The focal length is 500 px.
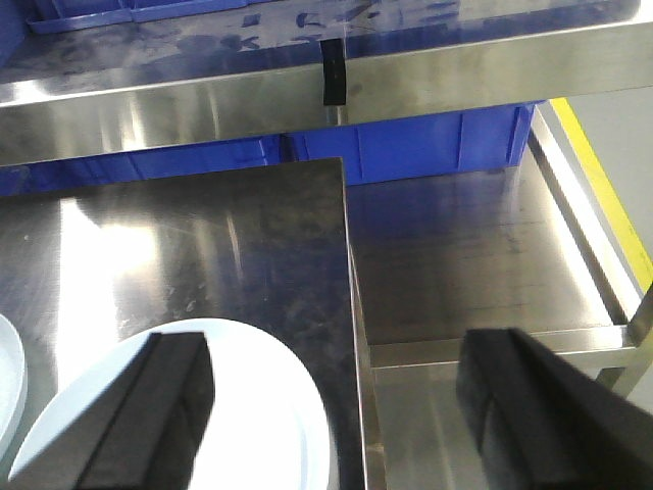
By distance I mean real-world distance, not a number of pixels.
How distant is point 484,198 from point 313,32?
0.655m

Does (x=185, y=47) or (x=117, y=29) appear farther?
(x=117, y=29)

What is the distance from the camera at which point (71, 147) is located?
44.5 centimetres

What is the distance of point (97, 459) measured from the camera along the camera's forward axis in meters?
0.075

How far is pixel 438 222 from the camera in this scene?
0.989m

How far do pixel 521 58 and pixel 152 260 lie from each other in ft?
1.096

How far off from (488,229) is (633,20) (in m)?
0.606

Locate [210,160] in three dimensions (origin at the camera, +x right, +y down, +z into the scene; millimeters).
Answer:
(-215, -124, 938)

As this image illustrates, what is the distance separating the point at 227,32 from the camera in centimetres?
49.4

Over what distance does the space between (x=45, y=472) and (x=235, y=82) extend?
0.366 metres

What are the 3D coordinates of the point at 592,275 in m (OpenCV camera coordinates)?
(0.439, 0.079, 0.845)

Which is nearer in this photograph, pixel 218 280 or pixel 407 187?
pixel 218 280

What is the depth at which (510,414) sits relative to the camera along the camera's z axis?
8.5 centimetres

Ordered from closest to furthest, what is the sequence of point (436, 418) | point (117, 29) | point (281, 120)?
point (281, 120) → point (117, 29) → point (436, 418)

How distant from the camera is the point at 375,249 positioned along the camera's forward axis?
37.98 inches

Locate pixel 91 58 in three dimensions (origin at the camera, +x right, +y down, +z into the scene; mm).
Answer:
(-227, -163, 492)

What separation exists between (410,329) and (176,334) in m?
0.757

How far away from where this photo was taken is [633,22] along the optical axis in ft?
1.222

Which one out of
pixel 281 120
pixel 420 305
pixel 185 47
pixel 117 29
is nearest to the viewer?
pixel 281 120

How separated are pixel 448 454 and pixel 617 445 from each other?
1135mm

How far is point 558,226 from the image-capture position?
0.933 m

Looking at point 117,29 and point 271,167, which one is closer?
point 271,167

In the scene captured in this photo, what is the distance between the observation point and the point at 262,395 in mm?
322
